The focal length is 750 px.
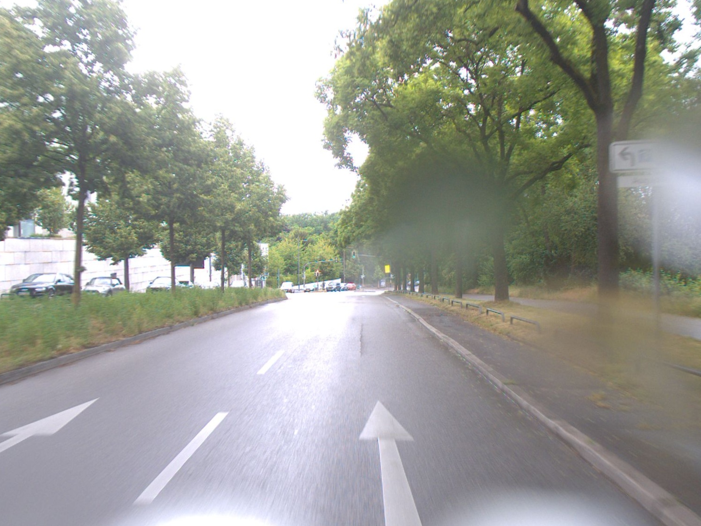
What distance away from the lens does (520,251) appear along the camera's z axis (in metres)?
46.3

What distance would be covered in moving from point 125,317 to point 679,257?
2388 cm

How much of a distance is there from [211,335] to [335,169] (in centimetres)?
846

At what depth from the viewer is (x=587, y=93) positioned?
13.9 metres

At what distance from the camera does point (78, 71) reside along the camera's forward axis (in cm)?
1495

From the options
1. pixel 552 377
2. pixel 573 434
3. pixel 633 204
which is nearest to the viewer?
pixel 573 434

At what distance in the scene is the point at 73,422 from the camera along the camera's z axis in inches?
295

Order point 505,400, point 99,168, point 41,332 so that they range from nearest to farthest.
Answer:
point 505,400 < point 41,332 < point 99,168

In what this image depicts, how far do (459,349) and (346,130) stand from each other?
10.8m

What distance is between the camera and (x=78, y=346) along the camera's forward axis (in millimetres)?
12983

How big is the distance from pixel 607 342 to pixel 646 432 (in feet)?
17.8

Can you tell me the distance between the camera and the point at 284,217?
1620 inches

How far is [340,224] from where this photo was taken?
237ft

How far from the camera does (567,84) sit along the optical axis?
598 inches

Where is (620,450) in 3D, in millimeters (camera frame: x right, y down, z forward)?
(2136, 1409, 5918)

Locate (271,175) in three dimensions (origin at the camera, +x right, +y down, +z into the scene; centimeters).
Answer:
(-350, -372, 3356)

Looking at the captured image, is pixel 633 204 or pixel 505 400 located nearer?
pixel 505 400

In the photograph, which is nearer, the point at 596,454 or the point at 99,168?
the point at 596,454

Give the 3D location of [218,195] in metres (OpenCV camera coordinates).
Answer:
(-4.66, -2.28, 26.77)

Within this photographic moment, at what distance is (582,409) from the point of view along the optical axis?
7672 millimetres

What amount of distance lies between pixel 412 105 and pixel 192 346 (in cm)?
1359

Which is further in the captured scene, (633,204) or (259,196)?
(259,196)

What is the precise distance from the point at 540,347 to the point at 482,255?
4664cm
